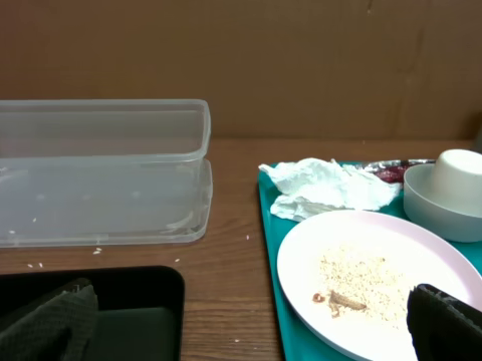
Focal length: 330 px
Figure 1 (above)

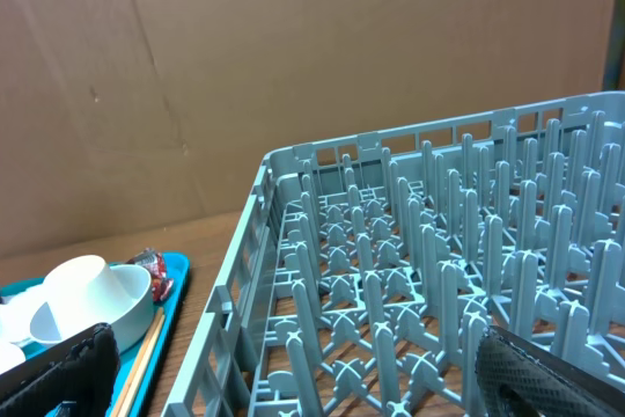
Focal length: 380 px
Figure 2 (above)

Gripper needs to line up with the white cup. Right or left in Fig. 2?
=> left
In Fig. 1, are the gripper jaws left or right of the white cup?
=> left
